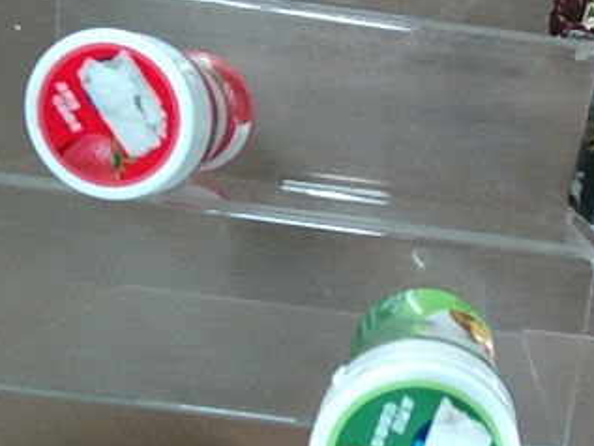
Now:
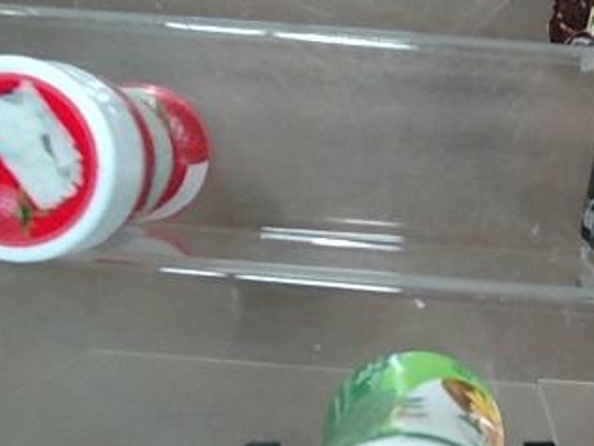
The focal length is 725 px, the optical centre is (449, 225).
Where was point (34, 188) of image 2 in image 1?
[126, 139]
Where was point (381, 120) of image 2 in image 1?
[394, 92]
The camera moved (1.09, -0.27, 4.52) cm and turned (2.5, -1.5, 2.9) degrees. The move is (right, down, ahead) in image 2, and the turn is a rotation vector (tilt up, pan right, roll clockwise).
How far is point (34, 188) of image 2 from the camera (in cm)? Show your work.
In image 1: (126, 139)
Lens distortion: small
Corrected for the turn = (126, 139) rotated by (-2.5, 1.5, -2.9) degrees = (147, 187)
Parallax in x = 147 − 34 = 113 px
Pixels from centre = 147 − 449 = -302 px
Depth = (focal length × move right − pixels from centre × move ahead) / parallax = (725 × 1.09 − (-302) × 4.52) / 113 = (790.25 − (-1365.04)) / 113 = 2155.29 / 113 = 19.1 cm
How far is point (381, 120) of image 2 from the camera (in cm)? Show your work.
In image 1: (394, 92)
Lens distortion: small
Corrected for the turn = (394, 92) rotated by (-2.5, 1.5, -2.9) degrees = (408, 127)
Parallax in x = 408 − 381 = 27 px
Pixels from centre = 408 − 449 = -41 px
Depth = (focal length × move right − pixels from centre × move ahead) / parallax = (725 × 1.09 − (-41) × 4.52) / 27 = (790.25 − (-185.32)) / 27 = 975.57 / 27 = 36.1 cm
